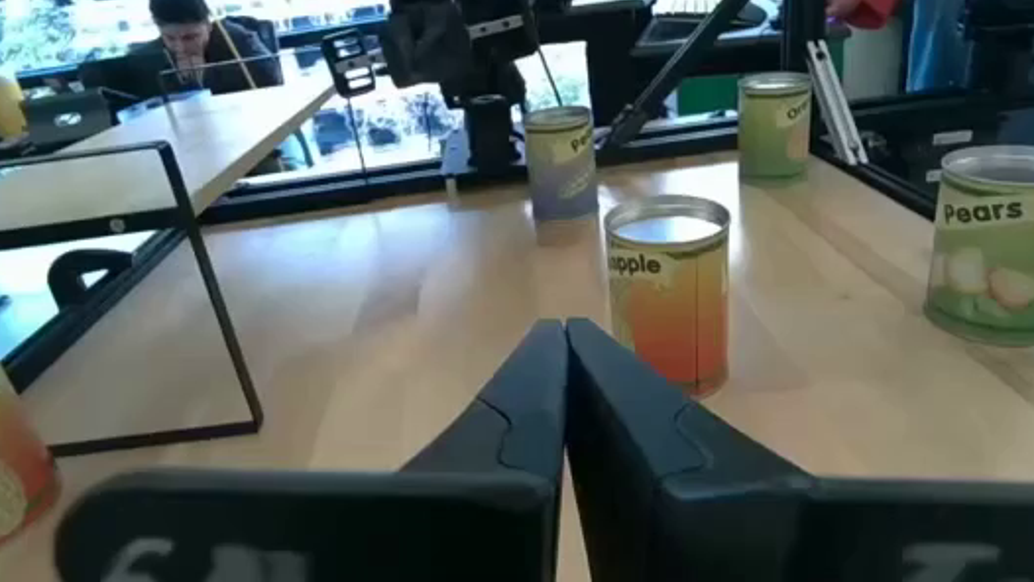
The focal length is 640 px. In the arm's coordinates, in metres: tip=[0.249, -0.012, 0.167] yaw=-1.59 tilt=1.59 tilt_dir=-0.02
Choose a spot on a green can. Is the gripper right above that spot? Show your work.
Green can: at (1007, 244)
Going straight down, the gripper lands: below the image
Gap right in the image ≈ 0.255 m
Gap up in the image ≈ 0.224 m
Image right, in the arm's axes = (cos(yaw), sin(yaw)) = (cos(-1.59), sin(-1.59)) = (-0.019, -1.000)
Image up, in the arm's axes = (-sin(yaw), cos(yaw)) = (1.000, -0.019)
Move = gap right × image right + gap up × image up = 0.255 × (-0.019, -1.000) + 0.224 × (1.000, -0.019) = (0.219, -0.259) m
New position = tip + move = (0.249, -0.012) + (0.219, -0.259) = (0.468, -0.271) m
Distance to move = √(0.219² + (-0.259)²) = 0.339 m
Lined up (within 0.02 m)? 0.339 ≥ 0.02, so no
